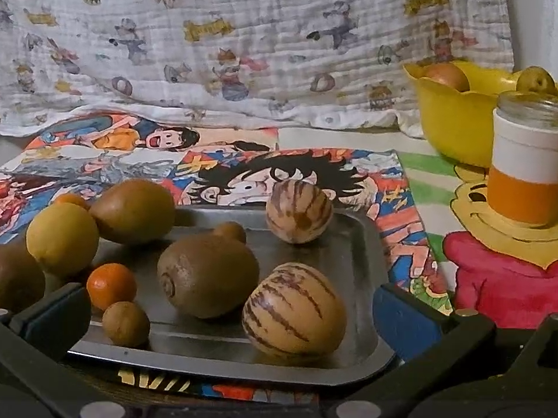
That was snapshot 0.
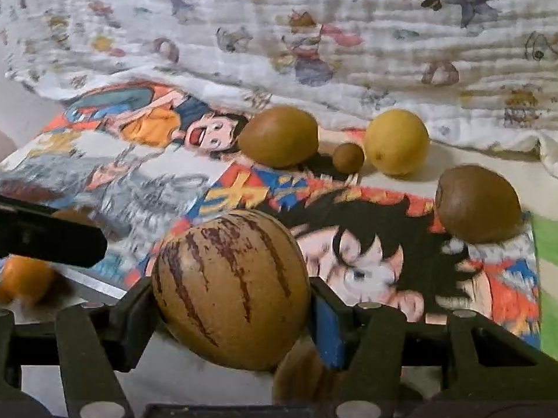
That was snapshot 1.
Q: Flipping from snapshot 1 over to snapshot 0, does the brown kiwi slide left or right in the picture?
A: left
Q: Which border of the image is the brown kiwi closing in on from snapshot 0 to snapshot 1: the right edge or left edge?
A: right edge
